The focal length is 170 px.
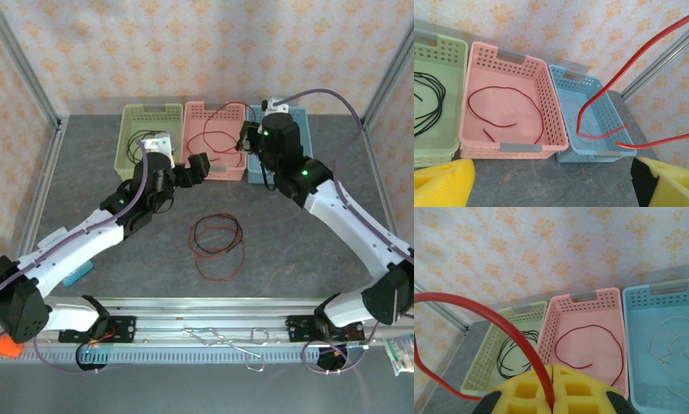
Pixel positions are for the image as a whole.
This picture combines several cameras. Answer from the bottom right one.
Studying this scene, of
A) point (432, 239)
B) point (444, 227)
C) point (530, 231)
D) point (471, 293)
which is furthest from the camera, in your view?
point (471, 293)

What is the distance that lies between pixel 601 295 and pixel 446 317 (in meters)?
0.671

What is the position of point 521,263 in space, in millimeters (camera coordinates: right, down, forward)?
(-93, -138, 501)

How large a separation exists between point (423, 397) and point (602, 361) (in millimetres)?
683

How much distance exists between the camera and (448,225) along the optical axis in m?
0.448

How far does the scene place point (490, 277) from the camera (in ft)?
1.863

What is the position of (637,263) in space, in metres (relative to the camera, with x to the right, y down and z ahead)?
(0.226, -0.120, 0.443)

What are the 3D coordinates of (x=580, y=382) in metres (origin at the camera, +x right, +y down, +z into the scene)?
(0.012, 0.031, 0.071)

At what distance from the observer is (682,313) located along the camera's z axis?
426 millimetres

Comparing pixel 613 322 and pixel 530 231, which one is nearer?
pixel 530 231

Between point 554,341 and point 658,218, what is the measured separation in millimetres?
399

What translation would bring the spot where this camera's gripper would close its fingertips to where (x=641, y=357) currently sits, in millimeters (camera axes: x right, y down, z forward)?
(209, 80, 302)

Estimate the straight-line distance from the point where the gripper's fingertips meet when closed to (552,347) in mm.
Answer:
412

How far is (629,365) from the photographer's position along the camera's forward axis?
317 millimetres

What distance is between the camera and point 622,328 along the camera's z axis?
14.78 inches

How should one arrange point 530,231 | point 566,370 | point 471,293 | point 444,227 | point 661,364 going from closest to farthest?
point 566,370, point 661,364, point 530,231, point 444,227, point 471,293

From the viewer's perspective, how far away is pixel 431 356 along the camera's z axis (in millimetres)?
682

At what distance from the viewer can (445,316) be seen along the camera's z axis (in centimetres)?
74.1

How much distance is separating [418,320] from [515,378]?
30.59 inches

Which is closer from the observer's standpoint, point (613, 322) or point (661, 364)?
point (661, 364)

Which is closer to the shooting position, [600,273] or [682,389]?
[682,389]

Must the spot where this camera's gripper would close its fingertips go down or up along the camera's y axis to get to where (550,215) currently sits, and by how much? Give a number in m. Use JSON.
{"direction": "up", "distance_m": 0.252}

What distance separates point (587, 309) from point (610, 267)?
0.491ft

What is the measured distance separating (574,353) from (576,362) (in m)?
0.028

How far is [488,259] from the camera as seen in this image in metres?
0.510

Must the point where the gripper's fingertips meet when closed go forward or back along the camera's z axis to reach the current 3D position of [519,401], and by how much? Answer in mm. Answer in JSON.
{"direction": "back", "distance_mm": 35}

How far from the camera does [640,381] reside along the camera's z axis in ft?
1.195
